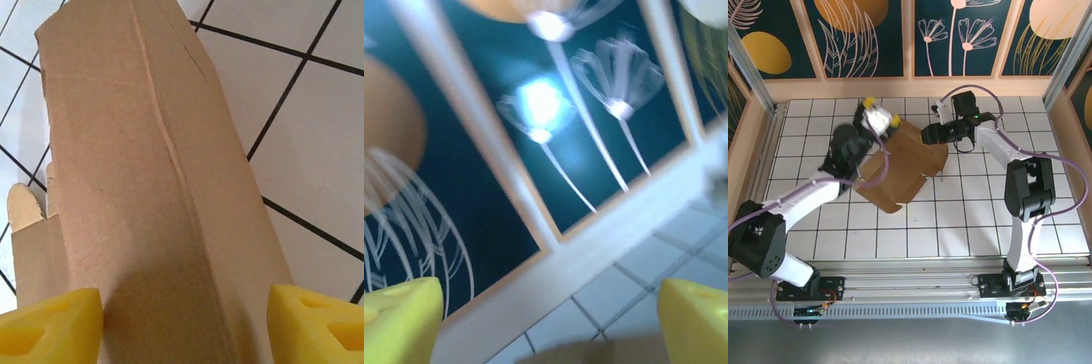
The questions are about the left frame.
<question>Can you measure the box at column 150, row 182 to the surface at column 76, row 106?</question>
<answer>4.0 centimeters</answer>
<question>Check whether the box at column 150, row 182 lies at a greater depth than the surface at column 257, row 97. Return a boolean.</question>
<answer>false</answer>
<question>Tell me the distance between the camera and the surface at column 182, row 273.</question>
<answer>8.3 centimeters</answer>
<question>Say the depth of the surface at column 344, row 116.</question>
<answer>21.8 centimeters</answer>
